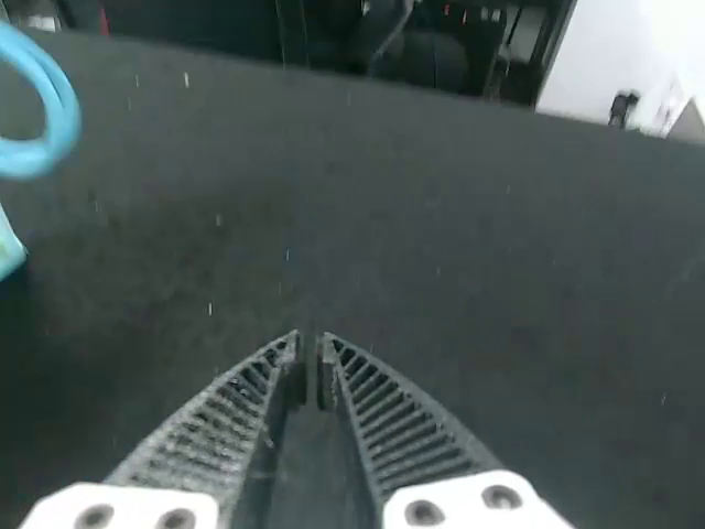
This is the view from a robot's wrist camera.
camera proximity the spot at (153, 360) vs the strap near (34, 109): the spot at (153, 360)
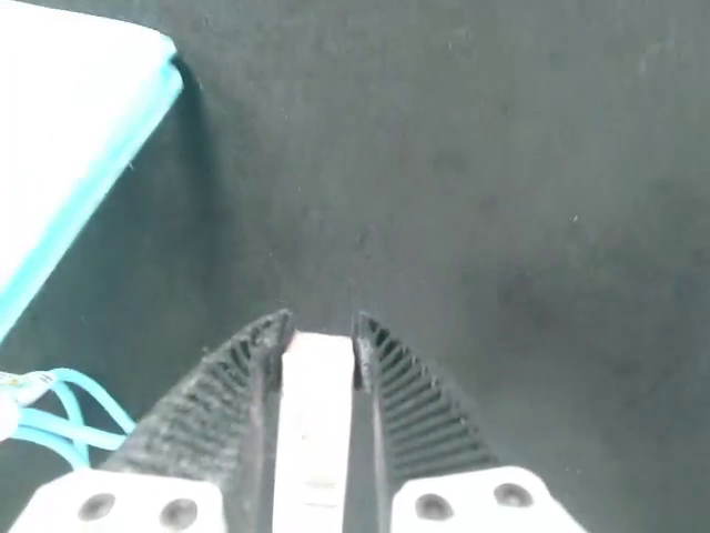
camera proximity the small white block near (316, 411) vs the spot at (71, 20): the small white block near (316, 411)
